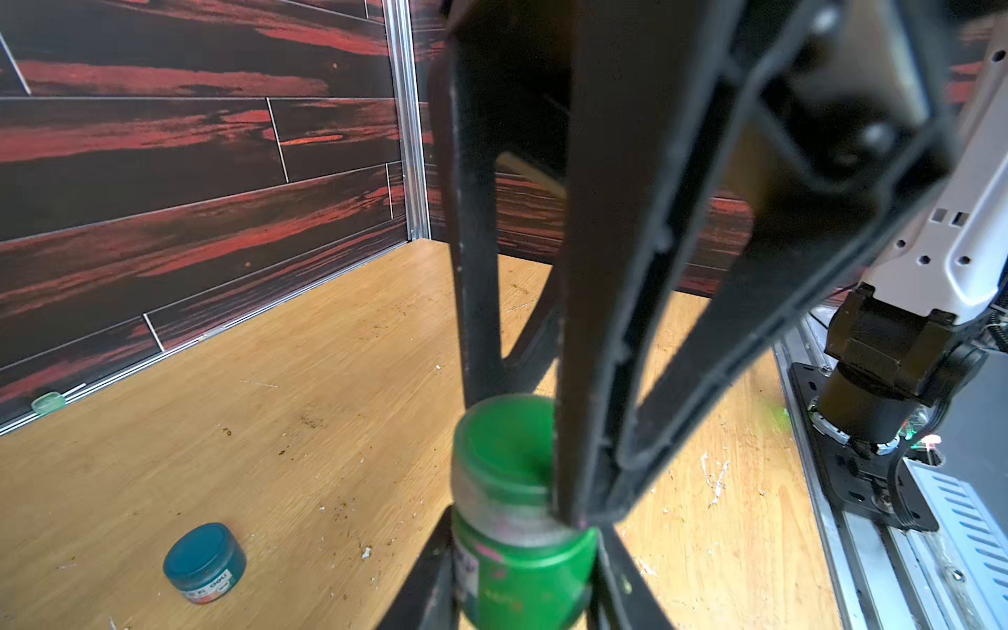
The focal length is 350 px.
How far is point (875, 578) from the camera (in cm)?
25.7
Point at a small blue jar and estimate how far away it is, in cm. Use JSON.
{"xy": [205, 562], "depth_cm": 21.6}
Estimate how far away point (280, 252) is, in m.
0.56
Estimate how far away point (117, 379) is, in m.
0.41
